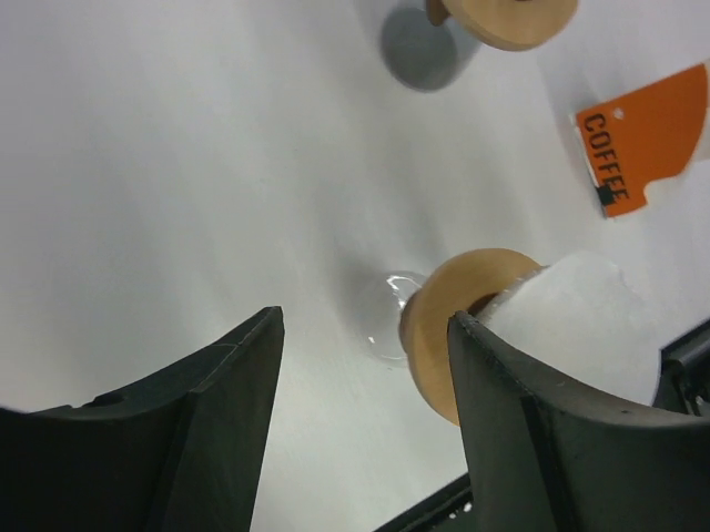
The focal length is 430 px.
What distance is the spot at pixel [230, 166] from the camera at?
(A) 36.3 cm (B) 84.9 cm (C) 55.5 cm
=> A
What distance is the spot at pixel [110, 226] from the camera at?
(A) 15.9 cm (B) 69.4 cm (C) 33.3 cm (D) 7.6 cm
=> C
What distance is the spot at pixel [594, 293] from the camera at?
(A) 10.9 cm (B) 21.5 cm (C) 42.3 cm
=> B
What distance is the spot at pixel [646, 75] from the camera at?
(A) 24.3 cm (B) 52.7 cm
=> B
What distance is the spot at pixel [586, 101] from the camera at?
(A) 93.4 cm (B) 49.5 cm (C) 26.2 cm
=> B
What distance is the spot at pixel [143, 483] from the camera at?
(A) 3.6 cm (B) 17.3 cm (C) 6.1 cm (D) 10.3 cm
=> C
Tell me the distance between the spot at pixel [586, 101] and the spot at pixel [110, 226].
(A) 24.2 cm (B) 50.8 cm
=> B
